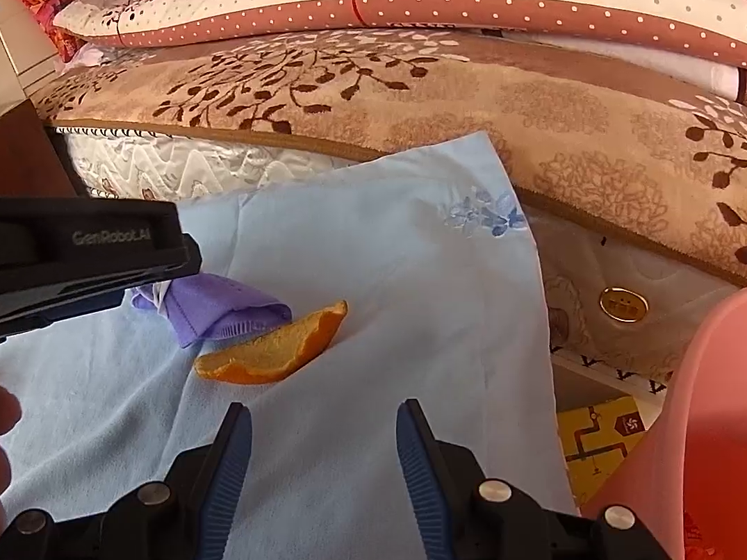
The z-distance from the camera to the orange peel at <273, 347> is 18.4 cm.
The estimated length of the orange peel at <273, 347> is 5.8 cm.
